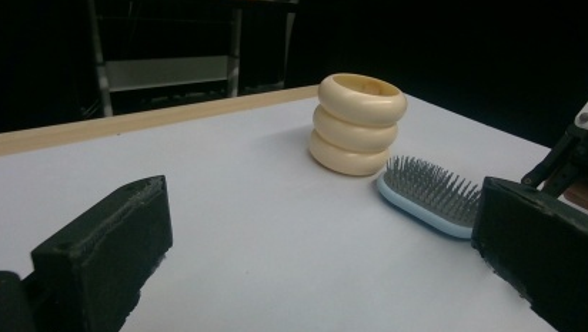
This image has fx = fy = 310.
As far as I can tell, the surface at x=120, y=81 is 60 inches from the camera.
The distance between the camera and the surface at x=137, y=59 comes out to 62 inches.
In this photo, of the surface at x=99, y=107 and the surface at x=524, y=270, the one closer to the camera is the surface at x=524, y=270.
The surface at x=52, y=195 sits 11 inches from the camera.
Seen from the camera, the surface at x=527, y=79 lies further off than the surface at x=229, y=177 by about 18 inches.
